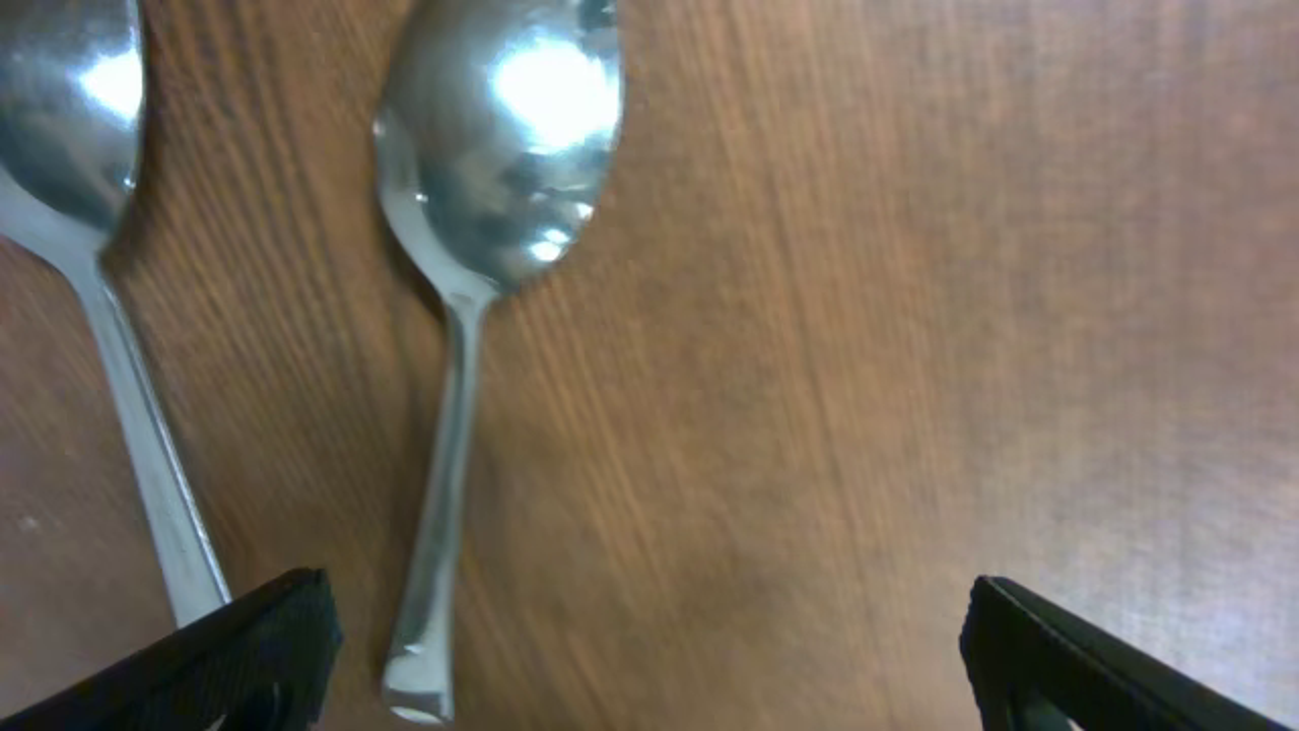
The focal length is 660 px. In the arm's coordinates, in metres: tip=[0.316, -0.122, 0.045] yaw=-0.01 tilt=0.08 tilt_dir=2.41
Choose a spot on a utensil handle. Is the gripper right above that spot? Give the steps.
Utensil handle: at (191, 569)
Going straight down, the gripper lands at: (659, 430)
Offset right in the image: about -0.118 m
Offset up in the image: about -0.042 m
Image right, in the arm's axes = (cos(yaw), sin(yaw)) = (cos(-0.01), sin(-0.01)) = (1.000, -0.010)
Image up, in the arm's axes = (-sin(yaw), cos(yaw)) = (0.010, 1.000)
Move = offset right * image right + offset up * image up = -0.118 * (1.000, -0.010) + (-0.042) * (0.010, 1.000) = (-0.118, -0.041) m
Target = tip + move = (0.316, -0.122) + (-0.118, -0.041) = (0.198, -0.163) m
Distance to move = sqrt((-0.118)^2 + (-0.041)^2) = 0.125 m
Lined up (within 0.02 m)? 0.125 >= 0.02, so no
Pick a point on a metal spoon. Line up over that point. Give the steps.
Metal spoon: at (70, 39)
Going straight down, the gripper lands at: (659, 430)
Offset right in the image: about -0.111 m
Offset up in the image: about 0.078 m
Image right, in the arm's axes = (cos(yaw), sin(yaw)) = (cos(-0.01), sin(-0.01)) = (1.000, -0.010)
Image up, in the arm's axes = (-sin(yaw), cos(yaw)) = (0.010, 1.000)
Move = offset right * image right + offset up * image up = -0.111 * (1.000, -0.010) + 0.078 * (0.010, 1.000) = (-0.110, 0.079) m
Target = tip + move = (0.316, -0.122) + (-0.110, 0.079) = (0.206, -0.043) m
Distance to move = sqrt((-0.110)^2 + 0.079^2) = 0.135 m
Lined up to begin with (within 0.02 m)? 0.135 >= 0.02, so no
